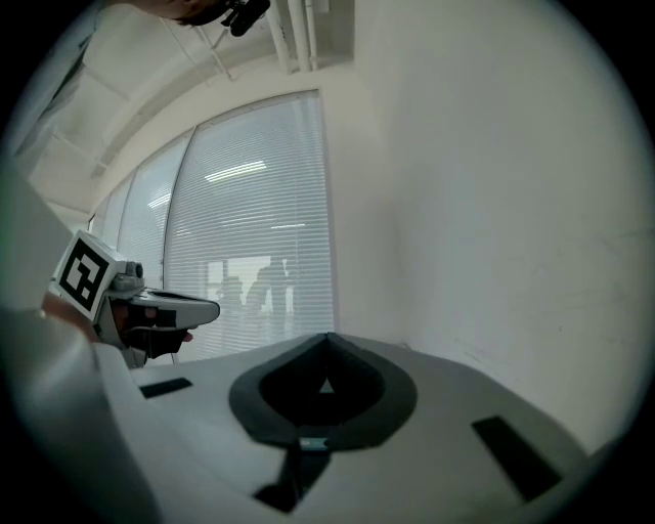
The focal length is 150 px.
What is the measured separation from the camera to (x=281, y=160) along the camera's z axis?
0.702 metres

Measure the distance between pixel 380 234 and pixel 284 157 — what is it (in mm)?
628

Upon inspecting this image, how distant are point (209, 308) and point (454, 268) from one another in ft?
1.481

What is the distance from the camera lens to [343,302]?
0.602 m

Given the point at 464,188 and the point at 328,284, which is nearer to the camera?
the point at 464,188

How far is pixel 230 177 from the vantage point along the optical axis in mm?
717

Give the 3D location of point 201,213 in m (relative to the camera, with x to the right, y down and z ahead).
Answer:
(-0.721, -0.269, 0.714)

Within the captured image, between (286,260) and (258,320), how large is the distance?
0.304 meters

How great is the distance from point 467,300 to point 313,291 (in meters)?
0.520

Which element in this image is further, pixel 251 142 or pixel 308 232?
pixel 251 142

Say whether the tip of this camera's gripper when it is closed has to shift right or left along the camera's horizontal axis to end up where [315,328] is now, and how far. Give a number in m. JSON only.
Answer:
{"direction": "left", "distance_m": 0.045}

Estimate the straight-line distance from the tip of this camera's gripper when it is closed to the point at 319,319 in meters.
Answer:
0.552

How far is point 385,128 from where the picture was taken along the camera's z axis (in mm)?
558

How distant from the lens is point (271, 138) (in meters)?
0.721

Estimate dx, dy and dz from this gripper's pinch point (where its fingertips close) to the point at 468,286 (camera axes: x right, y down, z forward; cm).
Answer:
(29.3, -0.1, 14.4)

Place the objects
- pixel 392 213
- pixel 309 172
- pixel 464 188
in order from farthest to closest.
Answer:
pixel 309 172 → pixel 392 213 → pixel 464 188

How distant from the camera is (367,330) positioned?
1.908 ft

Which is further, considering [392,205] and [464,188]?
[392,205]

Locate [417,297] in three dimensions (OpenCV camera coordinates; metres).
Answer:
(0.303, 0.125, 0.478)

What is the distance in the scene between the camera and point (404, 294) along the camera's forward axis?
0.580 m

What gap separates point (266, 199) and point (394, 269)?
0.664 metres

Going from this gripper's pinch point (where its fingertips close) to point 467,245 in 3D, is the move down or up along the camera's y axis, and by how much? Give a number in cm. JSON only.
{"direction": "up", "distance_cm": 8.4}

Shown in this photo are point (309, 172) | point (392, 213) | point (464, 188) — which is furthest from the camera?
point (309, 172)

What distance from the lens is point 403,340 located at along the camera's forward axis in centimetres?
56.3

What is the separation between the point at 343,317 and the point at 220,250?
0.669 meters

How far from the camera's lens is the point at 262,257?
0.666 m

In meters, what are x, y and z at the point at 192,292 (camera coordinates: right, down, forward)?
(-0.737, 0.172, 0.677)
